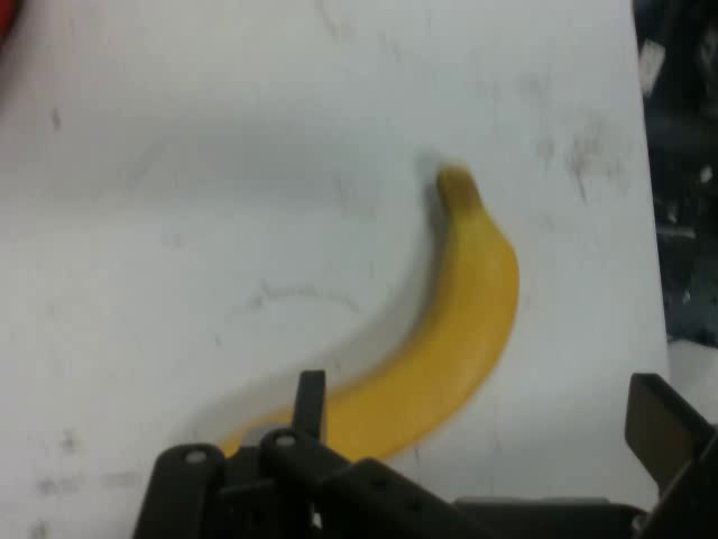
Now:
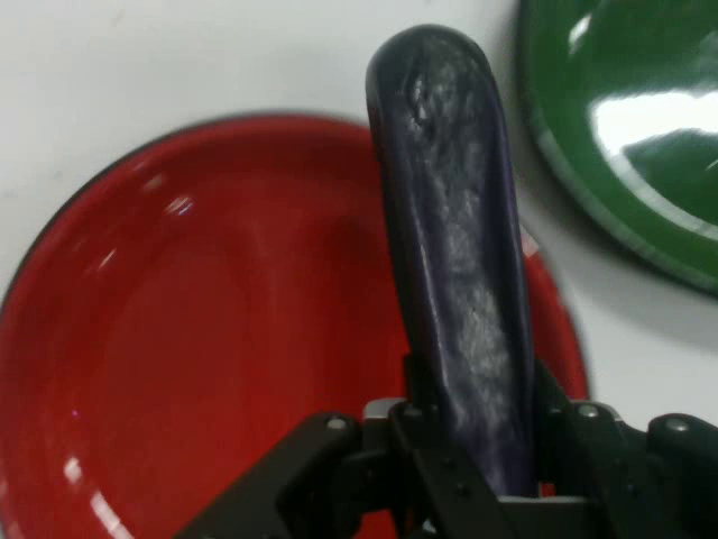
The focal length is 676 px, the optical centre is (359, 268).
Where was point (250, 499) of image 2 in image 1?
on the gripper
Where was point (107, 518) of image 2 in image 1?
out of view
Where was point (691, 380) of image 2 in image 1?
out of view
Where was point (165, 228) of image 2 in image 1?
out of view
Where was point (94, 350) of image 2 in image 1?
out of view
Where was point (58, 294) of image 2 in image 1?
out of view
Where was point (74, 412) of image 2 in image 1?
out of view
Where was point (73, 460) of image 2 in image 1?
out of view
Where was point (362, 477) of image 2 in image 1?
moved
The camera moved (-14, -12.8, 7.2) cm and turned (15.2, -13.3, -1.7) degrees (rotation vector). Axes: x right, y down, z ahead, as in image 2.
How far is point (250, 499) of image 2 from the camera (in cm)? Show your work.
Match in image 1: it moves with the camera, so can't triangulate
Depth by eye ~ 10.7 cm
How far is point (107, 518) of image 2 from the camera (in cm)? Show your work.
Match in image 1: out of view, so can't triangulate
Depth by eye ~ 29.6 cm
